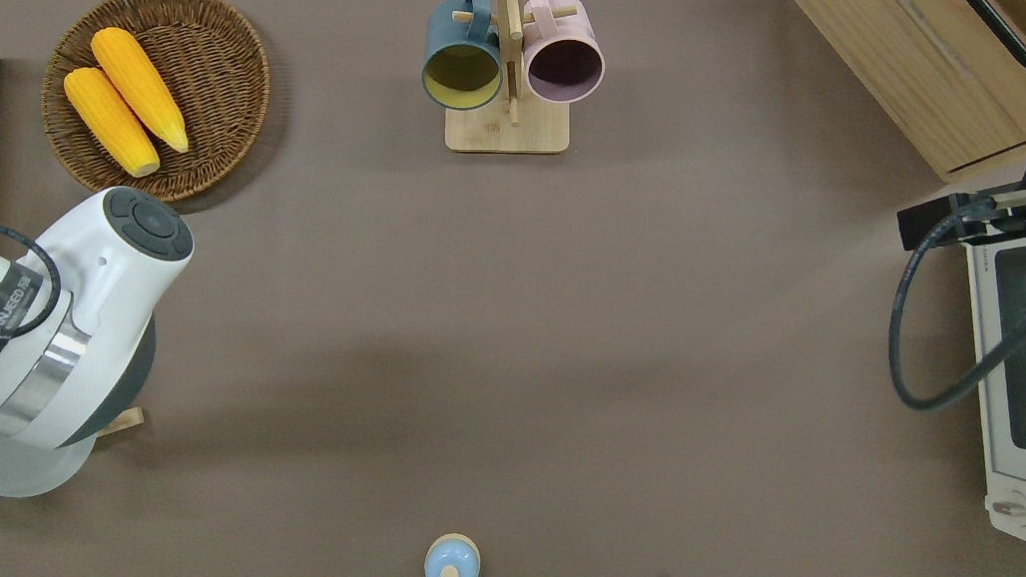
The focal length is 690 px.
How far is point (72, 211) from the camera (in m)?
0.486
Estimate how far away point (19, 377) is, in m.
0.418
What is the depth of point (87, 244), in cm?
46.7
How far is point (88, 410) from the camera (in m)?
0.438
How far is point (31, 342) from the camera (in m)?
0.418
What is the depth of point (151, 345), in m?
0.495
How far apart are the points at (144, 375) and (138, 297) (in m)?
0.057
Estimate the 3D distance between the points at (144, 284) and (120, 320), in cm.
2.9
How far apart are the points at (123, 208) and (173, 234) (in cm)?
3.7
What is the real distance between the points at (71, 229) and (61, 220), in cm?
2.4
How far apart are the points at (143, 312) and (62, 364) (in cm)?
6.0
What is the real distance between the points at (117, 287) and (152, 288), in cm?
2.4
